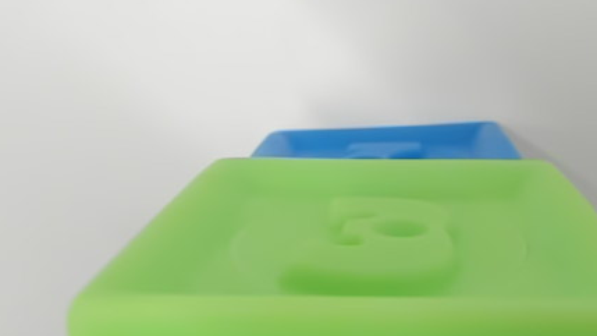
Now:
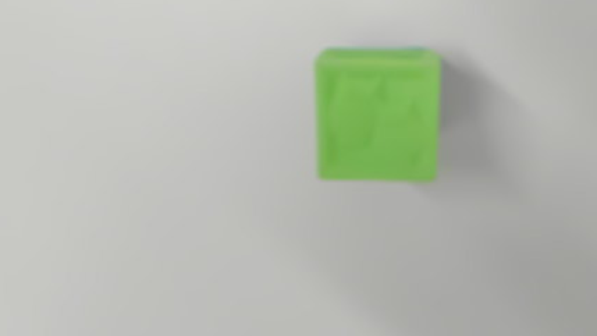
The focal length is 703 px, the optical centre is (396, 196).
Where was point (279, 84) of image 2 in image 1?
[137, 207]
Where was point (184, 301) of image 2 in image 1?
out of view
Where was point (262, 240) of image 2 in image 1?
out of view
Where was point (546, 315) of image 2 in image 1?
out of view
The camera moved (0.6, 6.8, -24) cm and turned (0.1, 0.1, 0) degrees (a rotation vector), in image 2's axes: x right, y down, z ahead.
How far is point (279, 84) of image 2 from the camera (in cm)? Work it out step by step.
Same point in image 1: (137, 207)
Lens distortion: small
With the camera's turn undone = (137, 207) rotated by (-0.1, -0.1, 0) degrees = (136, 208)
Disparity in x = 136 - 279 = -143 px
Pixels from centre = 136 - 396 = -260 px
Depth = (focal length * move right - pixels from centre * move ahead) / disparity = (703 * 0.6 - (-260) * (-24)) / (-143) = (421.8 - 6240) / (-143) = -5818.2 / (-143) = 40.7 cm
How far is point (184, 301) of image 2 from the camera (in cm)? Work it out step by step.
Same point in image 1: out of view, so can't triangulate
Depth by eye: about 44.5 cm
